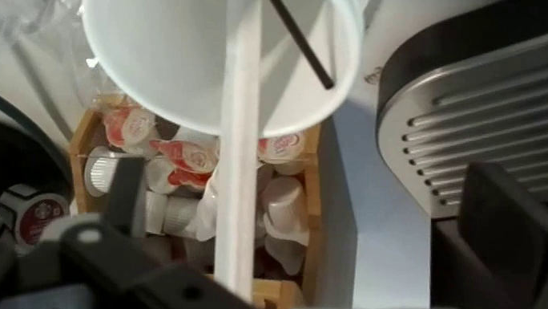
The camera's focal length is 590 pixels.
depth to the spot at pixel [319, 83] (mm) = 204
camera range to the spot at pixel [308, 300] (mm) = 336
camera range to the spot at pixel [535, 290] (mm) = 138
